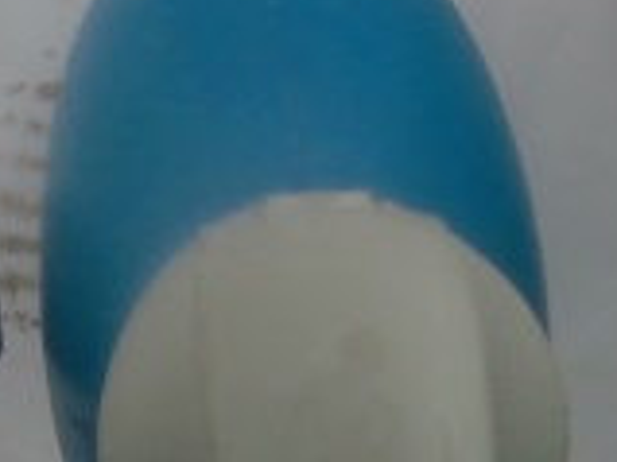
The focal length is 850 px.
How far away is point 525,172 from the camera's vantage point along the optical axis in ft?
0.83

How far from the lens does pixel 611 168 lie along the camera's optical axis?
25.5 cm

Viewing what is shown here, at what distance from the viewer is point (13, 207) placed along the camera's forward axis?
238mm

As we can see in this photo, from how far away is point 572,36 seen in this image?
0.25 metres

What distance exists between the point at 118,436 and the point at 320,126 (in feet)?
0.10

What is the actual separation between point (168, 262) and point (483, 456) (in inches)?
1.05

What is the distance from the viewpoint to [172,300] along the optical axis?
0.199ft

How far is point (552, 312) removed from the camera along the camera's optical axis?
258mm

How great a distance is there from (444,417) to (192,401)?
0.053ft

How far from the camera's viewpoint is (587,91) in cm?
25.2

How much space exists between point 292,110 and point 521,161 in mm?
190

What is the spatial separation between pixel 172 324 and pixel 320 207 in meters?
0.01

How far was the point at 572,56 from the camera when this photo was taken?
0.25 meters

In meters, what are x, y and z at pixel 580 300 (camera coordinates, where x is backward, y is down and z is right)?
(-0.259, 0.020, 0.080)

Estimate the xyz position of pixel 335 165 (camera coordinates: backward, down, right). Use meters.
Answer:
(-0.066, -0.005, 0.002)

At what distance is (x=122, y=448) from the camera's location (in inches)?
2.07

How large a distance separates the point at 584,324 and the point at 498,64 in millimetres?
82

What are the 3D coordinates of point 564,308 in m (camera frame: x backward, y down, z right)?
(-0.259, 0.022, 0.076)
